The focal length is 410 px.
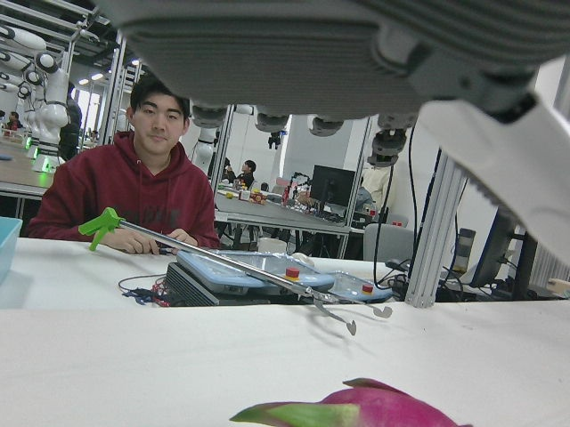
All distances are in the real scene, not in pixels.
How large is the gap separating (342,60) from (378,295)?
106.1 centimetres

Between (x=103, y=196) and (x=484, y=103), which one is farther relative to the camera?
(x=103, y=196)

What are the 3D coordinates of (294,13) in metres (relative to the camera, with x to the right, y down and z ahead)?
(0.001, -0.038, 0.079)

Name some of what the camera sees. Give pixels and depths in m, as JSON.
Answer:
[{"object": "fruit", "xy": [375, 411], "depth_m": 0.233}, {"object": "person", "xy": [133, 191], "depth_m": 1.314}, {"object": "palm", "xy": [267, 53], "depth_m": 0.088}]

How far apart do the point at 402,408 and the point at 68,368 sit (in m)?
0.318

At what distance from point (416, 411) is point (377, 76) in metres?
0.216

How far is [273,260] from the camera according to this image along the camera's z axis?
0.983 metres

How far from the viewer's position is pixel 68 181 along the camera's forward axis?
1.231 metres

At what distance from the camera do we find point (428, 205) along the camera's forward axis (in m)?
0.883

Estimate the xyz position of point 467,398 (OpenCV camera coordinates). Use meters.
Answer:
(0.223, 0.231, 0.508)

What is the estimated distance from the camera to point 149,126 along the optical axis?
1.256 metres

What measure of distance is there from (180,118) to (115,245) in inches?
17.30

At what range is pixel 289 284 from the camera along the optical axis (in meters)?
0.747

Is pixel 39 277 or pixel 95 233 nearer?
pixel 39 277

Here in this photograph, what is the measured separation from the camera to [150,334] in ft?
1.633

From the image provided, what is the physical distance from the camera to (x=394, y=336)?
0.675 m

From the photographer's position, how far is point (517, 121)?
8.4cm

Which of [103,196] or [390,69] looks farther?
[103,196]
